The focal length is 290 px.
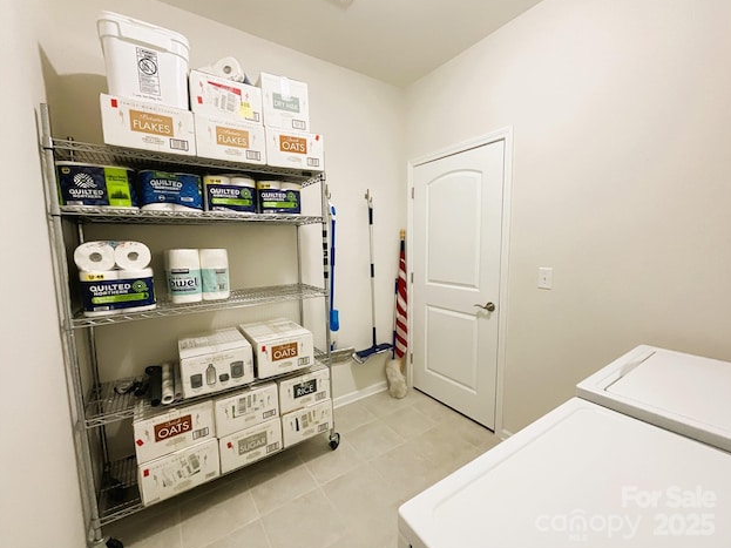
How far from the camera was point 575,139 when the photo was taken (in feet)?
5.02

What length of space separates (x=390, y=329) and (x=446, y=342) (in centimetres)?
54

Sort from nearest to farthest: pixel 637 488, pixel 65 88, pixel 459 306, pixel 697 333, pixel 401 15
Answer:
pixel 637 488
pixel 697 333
pixel 65 88
pixel 401 15
pixel 459 306

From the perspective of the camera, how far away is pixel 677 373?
41.2 inches

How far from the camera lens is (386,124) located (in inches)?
97.4

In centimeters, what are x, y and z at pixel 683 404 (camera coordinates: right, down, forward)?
(92, 38, 84)

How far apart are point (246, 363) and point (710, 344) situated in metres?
2.05

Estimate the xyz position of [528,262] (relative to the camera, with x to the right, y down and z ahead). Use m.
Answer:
(0.99, -0.07, 1.79)

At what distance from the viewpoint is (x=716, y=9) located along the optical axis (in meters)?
1.12

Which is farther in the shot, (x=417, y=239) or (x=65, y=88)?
(x=417, y=239)

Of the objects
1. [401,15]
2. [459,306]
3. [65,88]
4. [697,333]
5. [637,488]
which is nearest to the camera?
[637,488]

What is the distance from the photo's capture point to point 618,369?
1.10m

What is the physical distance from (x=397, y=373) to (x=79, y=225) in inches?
91.1

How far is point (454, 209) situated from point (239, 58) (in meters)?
1.72

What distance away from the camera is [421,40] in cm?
192

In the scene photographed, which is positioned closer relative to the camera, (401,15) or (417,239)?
(401,15)

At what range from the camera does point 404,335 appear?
2.67m

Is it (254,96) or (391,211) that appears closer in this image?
(254,96)

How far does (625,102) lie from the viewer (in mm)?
1352

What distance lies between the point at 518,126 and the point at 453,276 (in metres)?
1.06

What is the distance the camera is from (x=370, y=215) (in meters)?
2.40

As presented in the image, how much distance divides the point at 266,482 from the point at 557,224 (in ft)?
7.17

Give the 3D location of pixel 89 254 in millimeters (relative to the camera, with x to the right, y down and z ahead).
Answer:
(-1111, -80, 1192)
